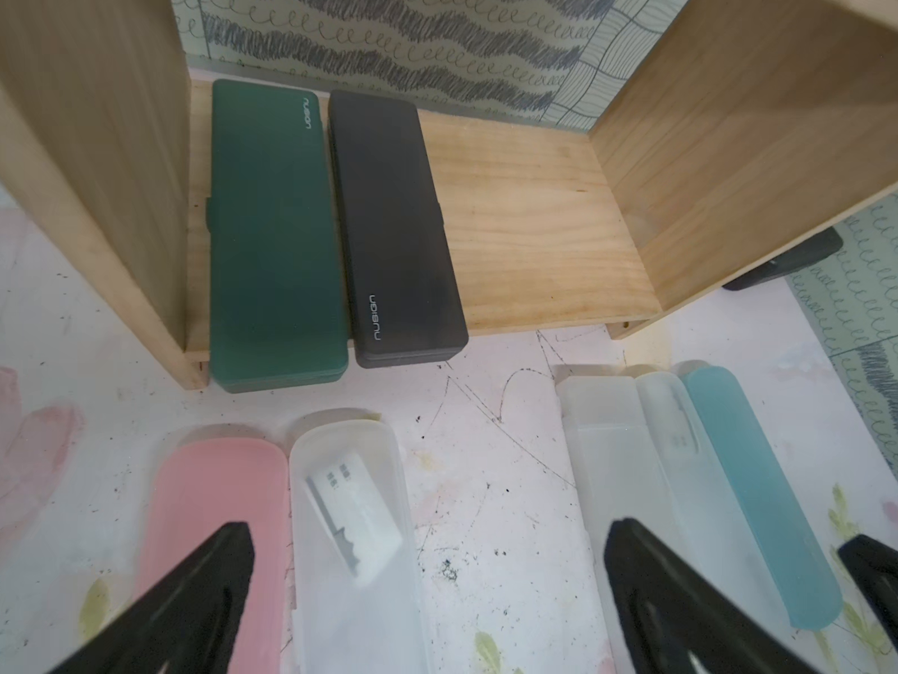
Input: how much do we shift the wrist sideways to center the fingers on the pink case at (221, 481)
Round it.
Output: 13 cm left
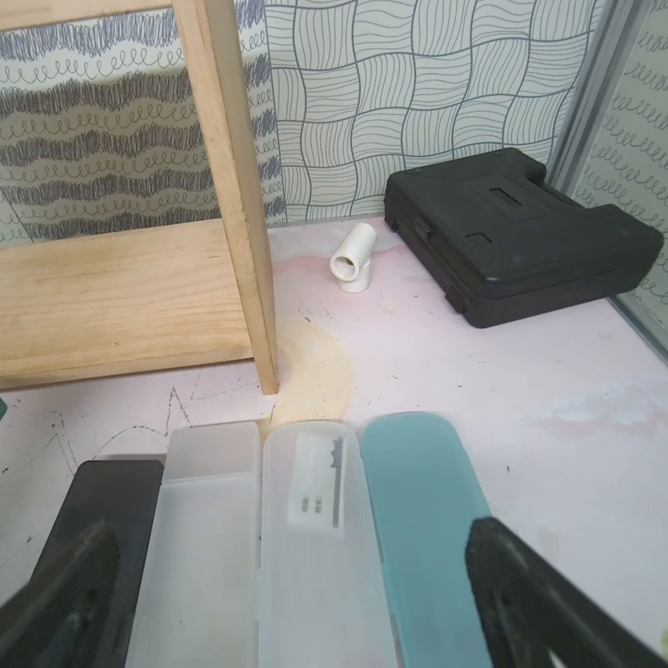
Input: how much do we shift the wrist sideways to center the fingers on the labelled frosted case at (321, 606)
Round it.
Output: 2 cm right
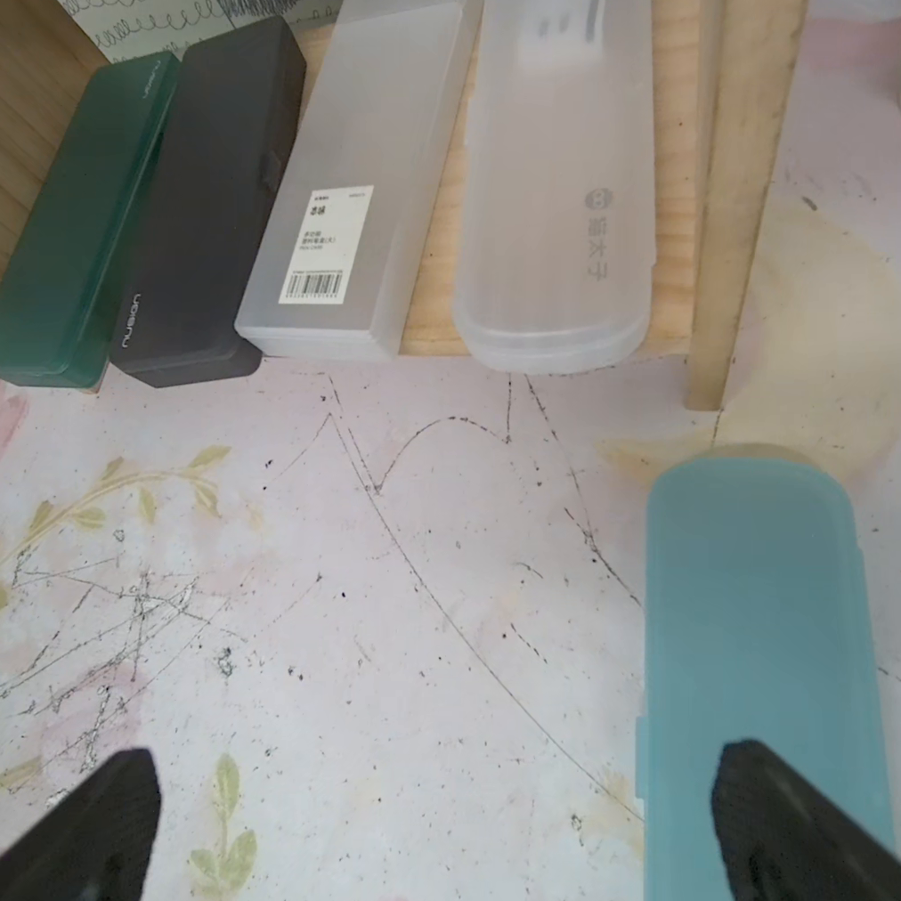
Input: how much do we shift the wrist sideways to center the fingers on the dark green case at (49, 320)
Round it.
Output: 20 cm left
